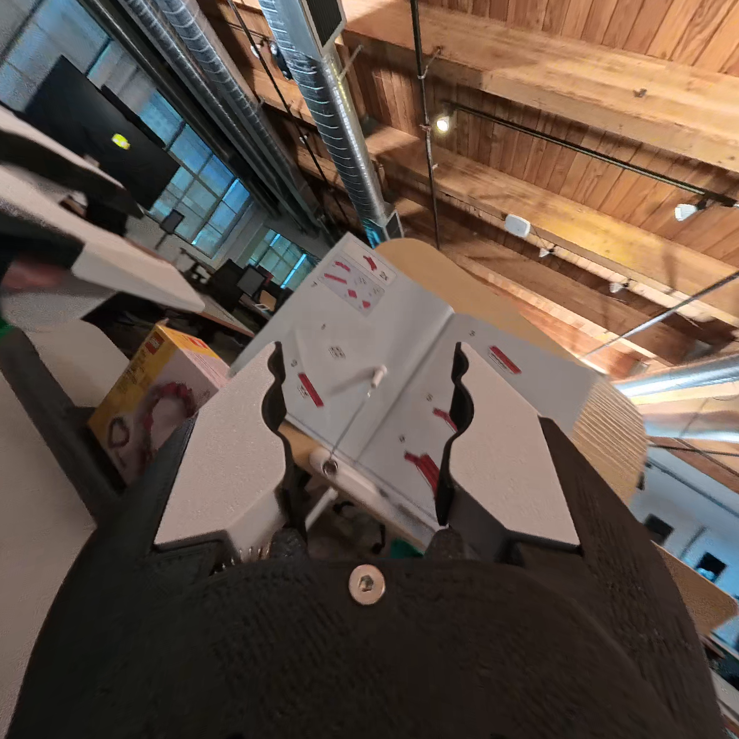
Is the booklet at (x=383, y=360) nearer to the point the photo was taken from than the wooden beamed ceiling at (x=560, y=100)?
yes

